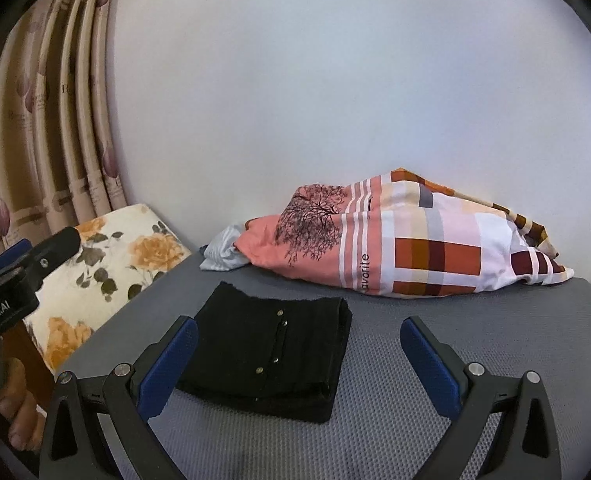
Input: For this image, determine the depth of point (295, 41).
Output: 17.0 in
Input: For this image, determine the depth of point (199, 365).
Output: 11.2 in
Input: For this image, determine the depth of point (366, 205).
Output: 17.5 in
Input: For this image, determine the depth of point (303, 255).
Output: 17.6 in
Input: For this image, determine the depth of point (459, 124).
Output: 15.5 in
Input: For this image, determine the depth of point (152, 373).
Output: 2.5 in
